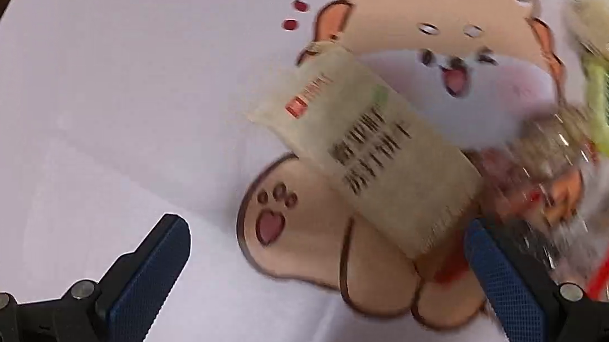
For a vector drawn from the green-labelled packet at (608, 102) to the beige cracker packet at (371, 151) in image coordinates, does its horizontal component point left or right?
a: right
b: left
b
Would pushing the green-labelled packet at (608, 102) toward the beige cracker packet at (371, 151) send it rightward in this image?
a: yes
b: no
b
